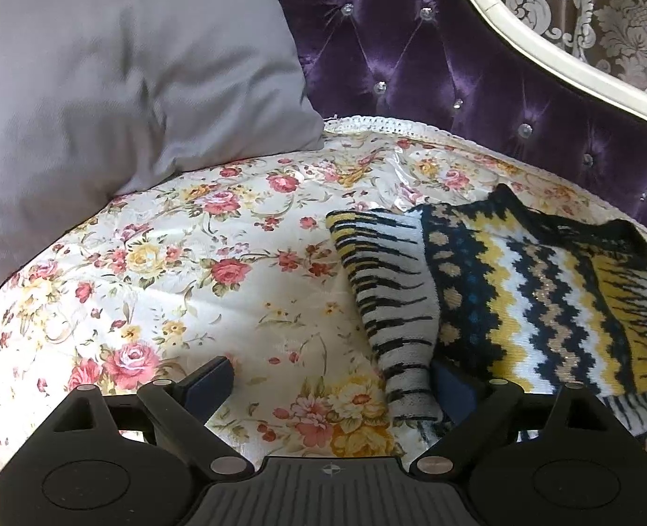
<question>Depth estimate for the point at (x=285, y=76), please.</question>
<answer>27.4 cm</answer>
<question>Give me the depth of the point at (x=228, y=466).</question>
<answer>5.9 cm</answer>
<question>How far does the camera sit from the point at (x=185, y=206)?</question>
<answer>22.7 cm</answer>
